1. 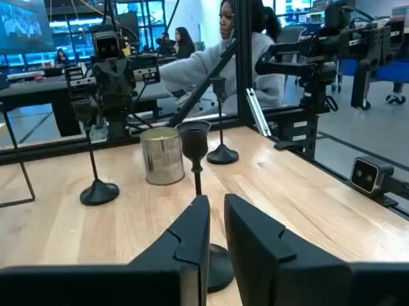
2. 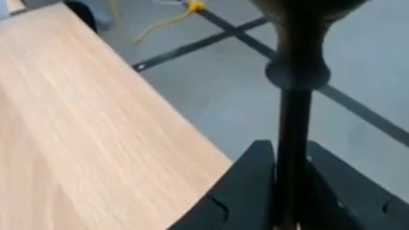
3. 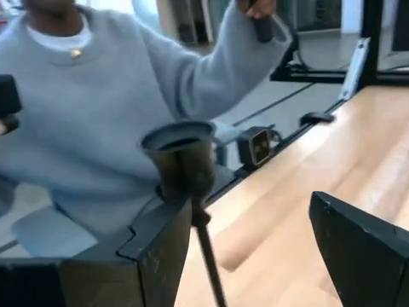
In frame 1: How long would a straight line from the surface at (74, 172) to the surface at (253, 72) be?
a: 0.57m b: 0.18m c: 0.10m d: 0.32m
a: 0.57m
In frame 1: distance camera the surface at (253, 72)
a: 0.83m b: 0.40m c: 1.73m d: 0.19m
a: 0.83m
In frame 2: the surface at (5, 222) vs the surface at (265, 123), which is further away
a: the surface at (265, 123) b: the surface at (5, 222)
a: the surface at (265, 123)
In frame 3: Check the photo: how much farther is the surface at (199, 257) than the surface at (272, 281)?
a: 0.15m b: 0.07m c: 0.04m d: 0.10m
c: 0.04m
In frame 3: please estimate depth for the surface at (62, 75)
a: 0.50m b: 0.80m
a: 0.50m
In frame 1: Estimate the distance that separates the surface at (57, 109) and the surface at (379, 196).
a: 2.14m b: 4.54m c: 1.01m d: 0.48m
c: 1.01m
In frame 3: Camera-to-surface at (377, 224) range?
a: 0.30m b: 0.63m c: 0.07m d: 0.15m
c: 0.07m
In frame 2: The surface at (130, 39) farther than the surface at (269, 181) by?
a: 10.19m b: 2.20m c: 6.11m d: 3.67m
b: 2.20m
